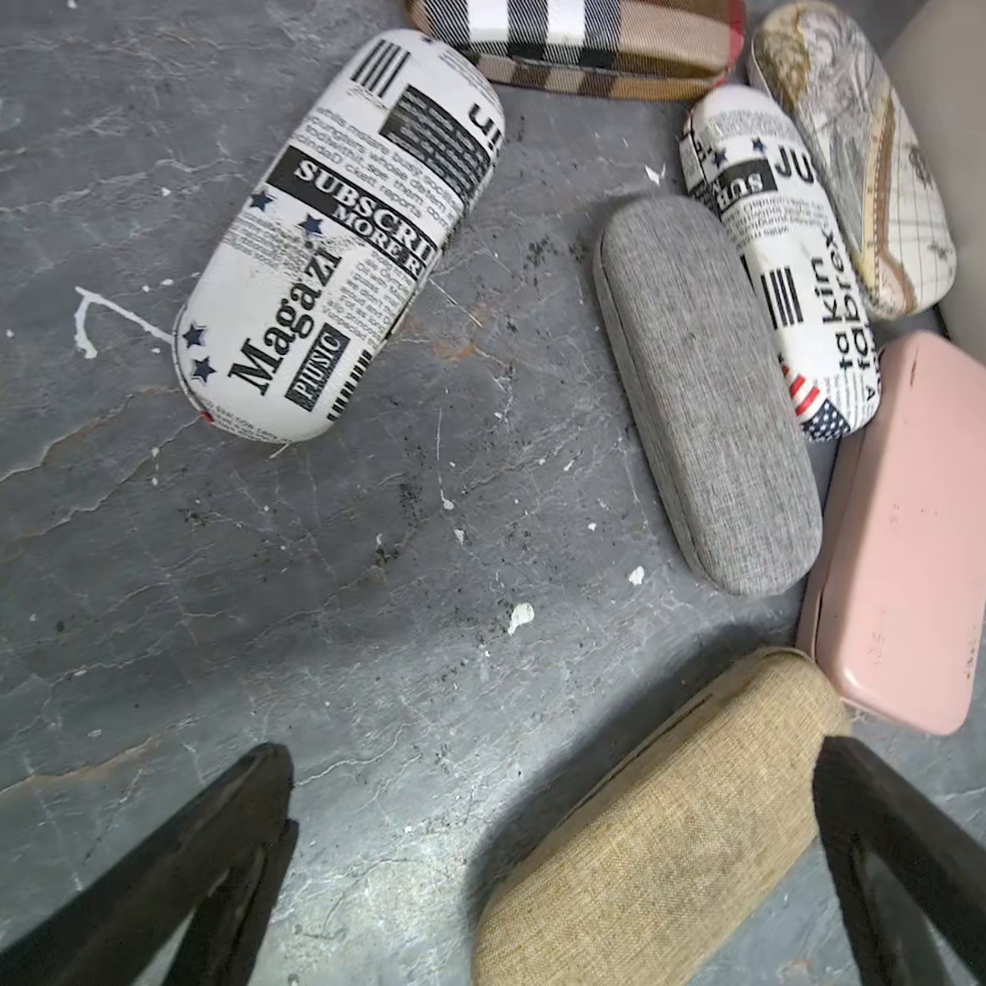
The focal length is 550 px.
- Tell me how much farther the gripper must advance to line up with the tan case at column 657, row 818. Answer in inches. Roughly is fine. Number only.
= 2
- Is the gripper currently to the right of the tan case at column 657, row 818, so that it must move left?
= nope
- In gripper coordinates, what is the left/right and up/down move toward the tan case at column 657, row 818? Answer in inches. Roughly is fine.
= right 1, down 4
